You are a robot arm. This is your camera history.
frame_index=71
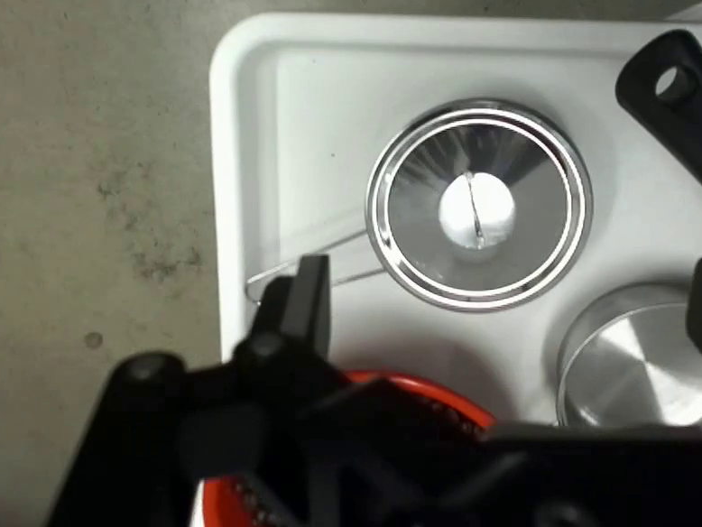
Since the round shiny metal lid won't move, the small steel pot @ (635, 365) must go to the left in the image to meet it.
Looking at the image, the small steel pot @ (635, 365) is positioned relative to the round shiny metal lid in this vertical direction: down.
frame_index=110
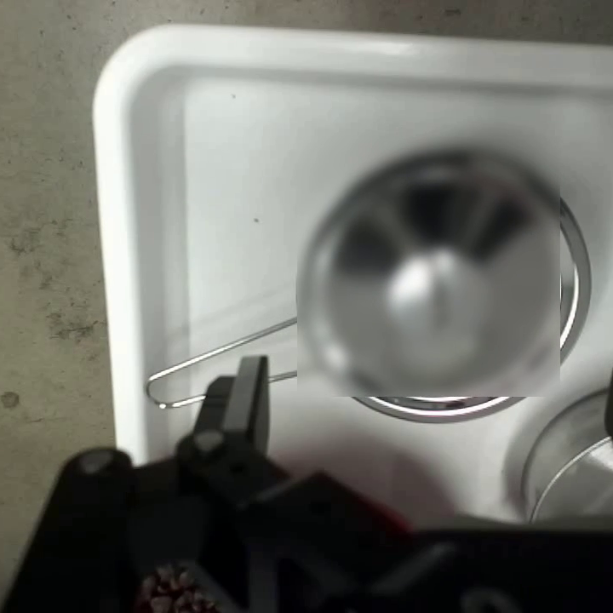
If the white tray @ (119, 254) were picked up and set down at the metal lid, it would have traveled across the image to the right.
